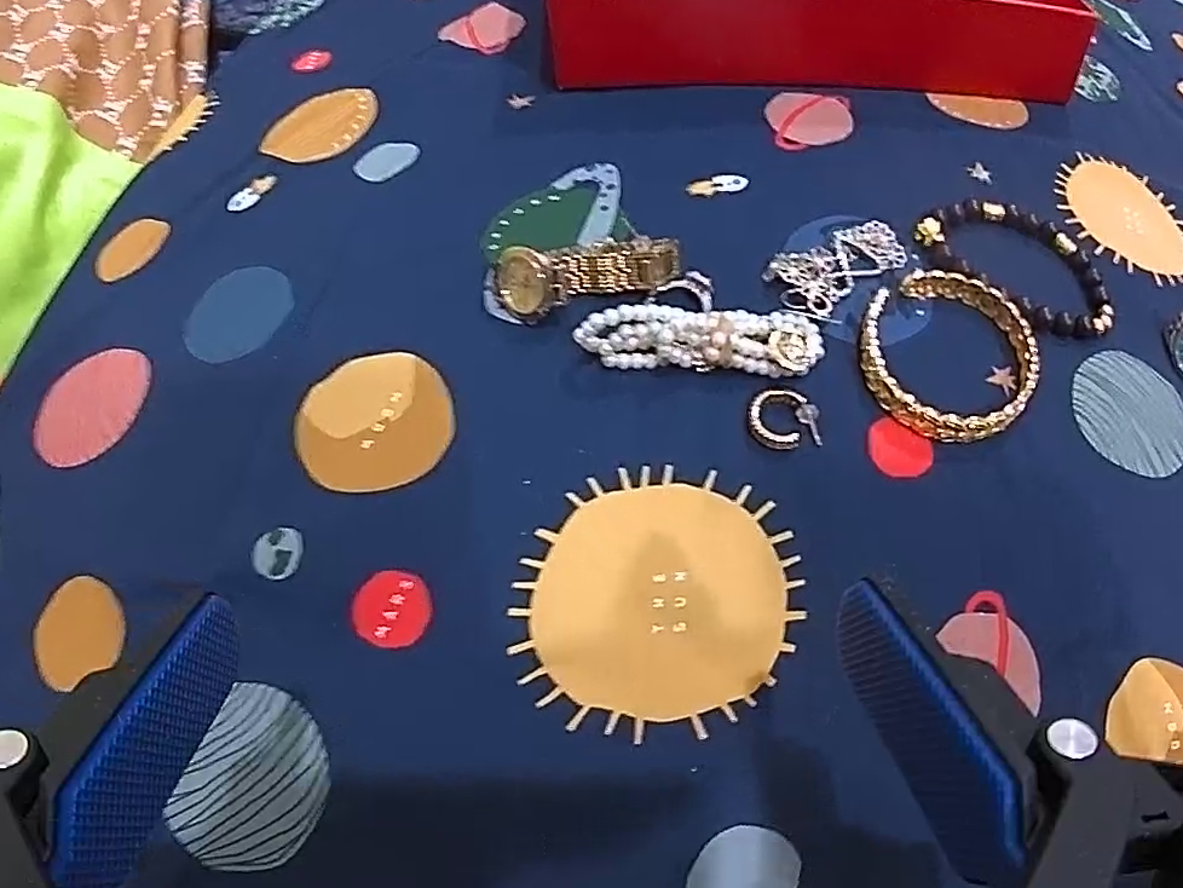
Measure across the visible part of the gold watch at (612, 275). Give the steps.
Real size: about 5.8 cm
Endpoints: (491, 286), (679, 270)
Apparent size = sqrt((679 - 491)^2 + (286 - 270)^2) = 189 px
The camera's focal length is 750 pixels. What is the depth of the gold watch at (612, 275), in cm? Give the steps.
Depth = focal length * real size / apparent size = 750 * 5.8 / 189 = 23.0 cm
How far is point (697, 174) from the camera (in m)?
0.254
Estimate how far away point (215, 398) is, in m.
0.219
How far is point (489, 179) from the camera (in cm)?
26.5
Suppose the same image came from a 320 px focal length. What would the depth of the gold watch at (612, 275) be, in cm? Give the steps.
Depth = focal length * real size / apparent size = 320 * 5.8 / 189 = 9.8 cm
